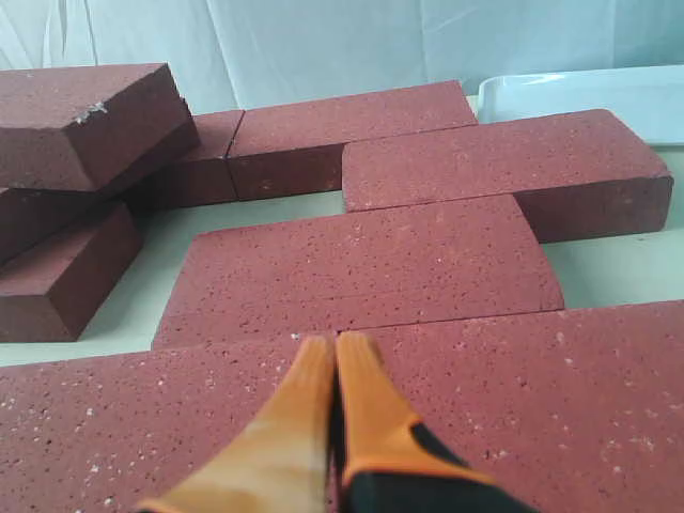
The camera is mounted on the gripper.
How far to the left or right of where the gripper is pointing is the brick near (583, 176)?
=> Right: 17.8 cm
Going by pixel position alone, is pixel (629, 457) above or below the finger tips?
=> Below
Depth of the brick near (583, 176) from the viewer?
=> Around 38.2 cm
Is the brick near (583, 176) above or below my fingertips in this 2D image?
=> Above
